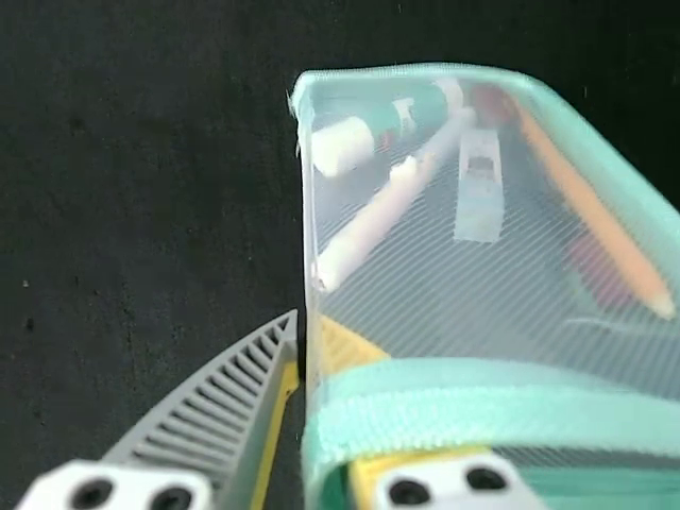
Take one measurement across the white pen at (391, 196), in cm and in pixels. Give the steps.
Physical size ≈ 1.6 cm
Opposite edges: (381, 188), (407, 210)
Apparent size = sqrt((407 - 381)^2 + (210 - 188)^2) = 34 px
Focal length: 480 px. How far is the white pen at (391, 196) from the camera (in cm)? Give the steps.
Distance = focal length * physical size / apparent size = 480 * 1.6 / 34 = 22.6 cm
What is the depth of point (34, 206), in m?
0.282
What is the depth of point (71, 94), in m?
0.274
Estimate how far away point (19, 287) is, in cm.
28.8
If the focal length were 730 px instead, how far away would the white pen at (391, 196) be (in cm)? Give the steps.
Distance = focal length * physical size / apparent size = 730 * 1.6 / 34 = 34.4 cm
